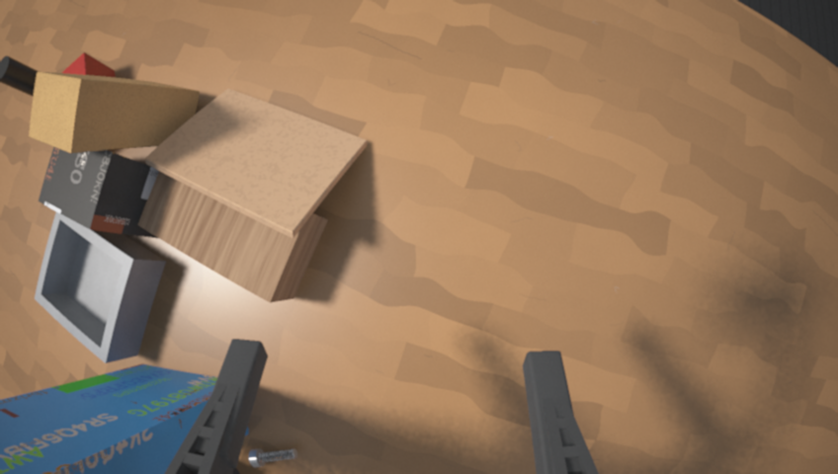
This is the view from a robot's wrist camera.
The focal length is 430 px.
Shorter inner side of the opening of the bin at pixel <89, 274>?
56 mm
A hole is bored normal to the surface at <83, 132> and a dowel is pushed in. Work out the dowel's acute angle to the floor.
0 degrees
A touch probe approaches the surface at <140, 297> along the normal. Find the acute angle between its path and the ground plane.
0 degrees
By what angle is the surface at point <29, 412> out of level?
90 degrees
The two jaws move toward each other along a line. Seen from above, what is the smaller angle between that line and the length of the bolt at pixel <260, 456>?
17 degrees
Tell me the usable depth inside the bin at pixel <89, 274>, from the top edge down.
26 mm
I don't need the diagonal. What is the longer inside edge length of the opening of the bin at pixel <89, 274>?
73 mm
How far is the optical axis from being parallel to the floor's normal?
6 degrees
